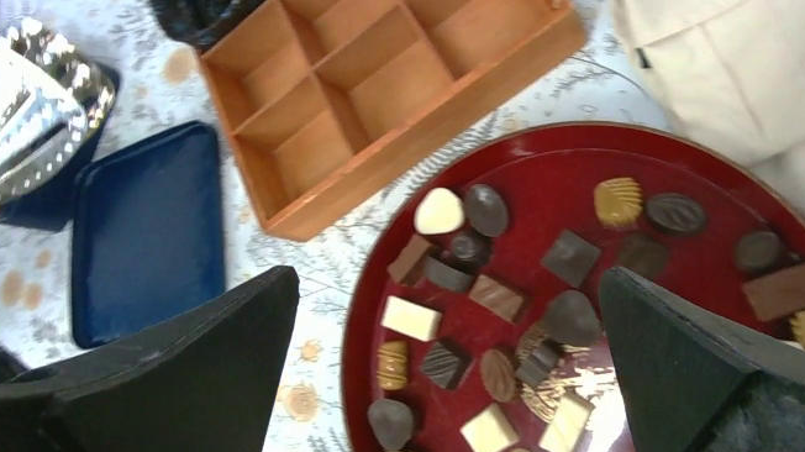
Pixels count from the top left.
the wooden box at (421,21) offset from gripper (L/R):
Left by 0.02 m
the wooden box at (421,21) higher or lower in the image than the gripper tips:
Higher
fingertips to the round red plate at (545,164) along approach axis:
0.17 m
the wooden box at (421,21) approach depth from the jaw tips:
0.28 m
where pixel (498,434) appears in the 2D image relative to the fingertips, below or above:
Below
